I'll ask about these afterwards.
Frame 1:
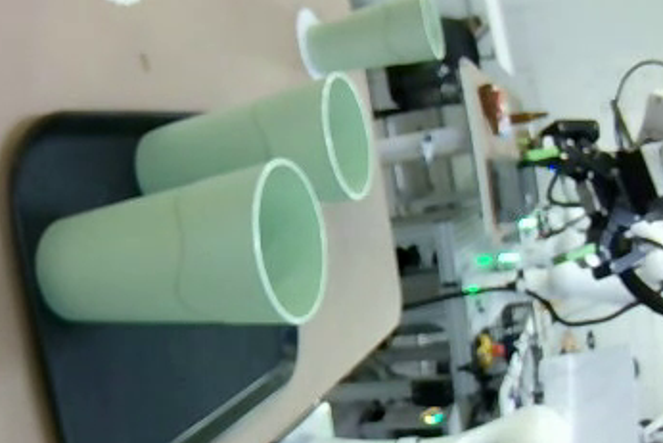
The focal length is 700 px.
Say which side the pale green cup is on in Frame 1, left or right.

Left.

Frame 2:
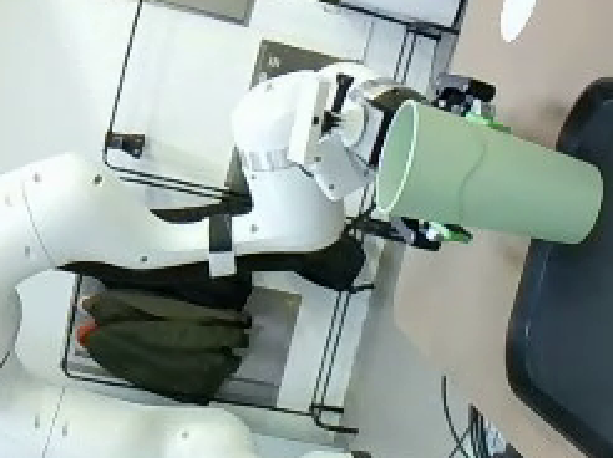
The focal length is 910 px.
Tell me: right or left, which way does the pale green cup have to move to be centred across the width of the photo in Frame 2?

Left.

